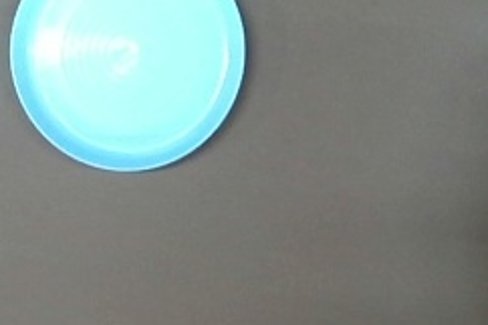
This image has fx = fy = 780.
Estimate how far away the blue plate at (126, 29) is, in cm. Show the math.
Physical size: about 18.6 cm
Edge pixels: (11, 51), (245, 51)
Size in the image = 245 - 11 = 234 px
Distance from the camera = focal length * physical size / size in the image = 780 * 18.6 / 234 = 62.0 cm
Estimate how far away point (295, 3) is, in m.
0.613
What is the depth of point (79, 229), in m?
0.648
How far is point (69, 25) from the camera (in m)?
0.628
